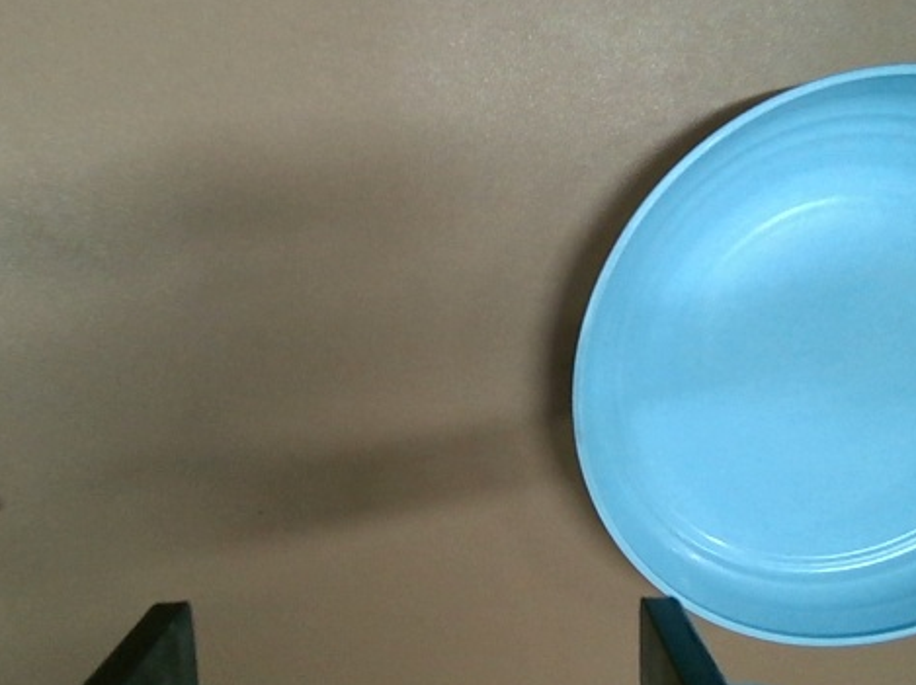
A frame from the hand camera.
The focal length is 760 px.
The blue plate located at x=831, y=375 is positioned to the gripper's right.
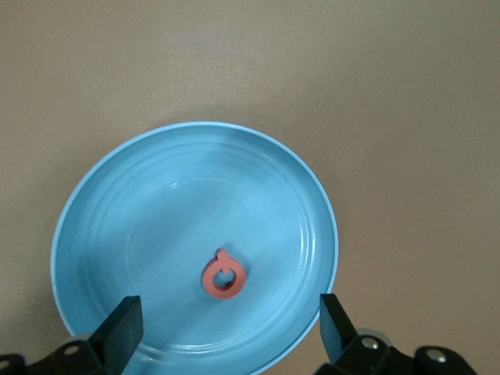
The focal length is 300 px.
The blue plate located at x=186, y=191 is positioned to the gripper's left.
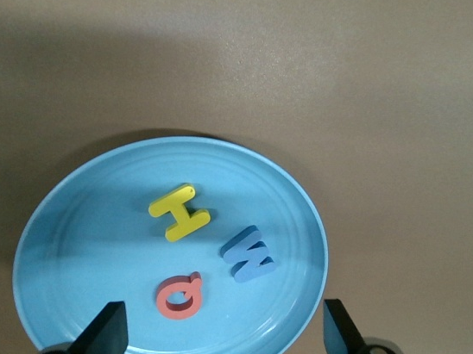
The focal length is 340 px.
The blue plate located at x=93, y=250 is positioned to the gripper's left.
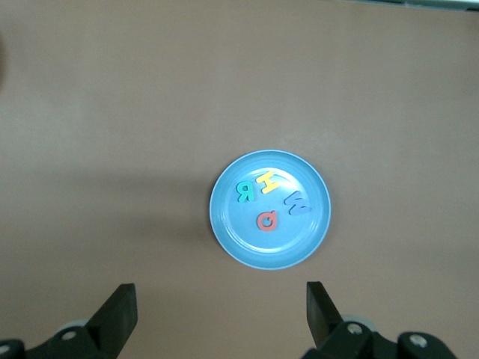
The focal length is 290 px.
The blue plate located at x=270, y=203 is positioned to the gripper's right.
